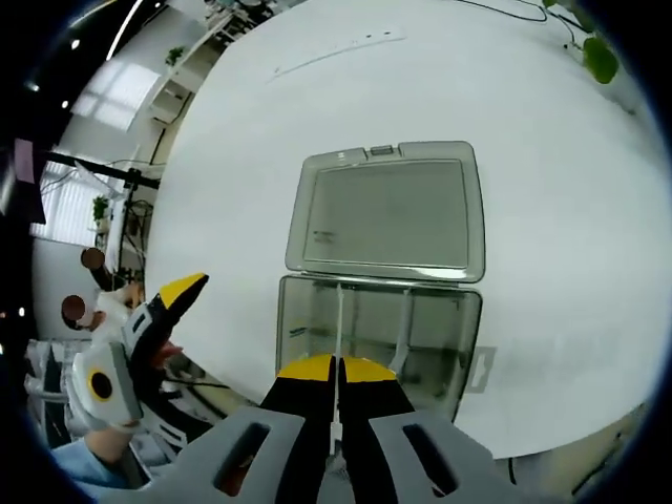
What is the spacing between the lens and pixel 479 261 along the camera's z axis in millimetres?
135

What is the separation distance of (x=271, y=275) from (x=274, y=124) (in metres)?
0.239

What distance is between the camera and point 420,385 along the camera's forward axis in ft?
0.569

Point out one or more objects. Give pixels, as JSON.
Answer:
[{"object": "divider", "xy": [338, 314]}]

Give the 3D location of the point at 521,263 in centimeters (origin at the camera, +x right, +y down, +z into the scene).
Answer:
(16.4, 0.5, 14.7)

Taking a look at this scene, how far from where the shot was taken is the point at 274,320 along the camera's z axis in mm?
253

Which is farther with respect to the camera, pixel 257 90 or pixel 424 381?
pixel 257 90

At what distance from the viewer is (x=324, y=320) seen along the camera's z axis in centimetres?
22.4

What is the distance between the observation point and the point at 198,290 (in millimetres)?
162

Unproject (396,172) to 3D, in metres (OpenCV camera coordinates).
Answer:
(0.053, -0.075, 0.182)

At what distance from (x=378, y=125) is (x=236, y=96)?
15.98 inches

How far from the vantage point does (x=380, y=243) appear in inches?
7.05

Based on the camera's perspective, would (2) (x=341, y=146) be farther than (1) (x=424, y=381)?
Yes

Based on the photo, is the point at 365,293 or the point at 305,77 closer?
the point at 365,293

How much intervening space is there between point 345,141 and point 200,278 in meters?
0.214

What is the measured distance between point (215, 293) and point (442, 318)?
0.317 metres

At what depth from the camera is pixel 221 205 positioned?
33.0 cm

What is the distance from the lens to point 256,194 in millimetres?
291
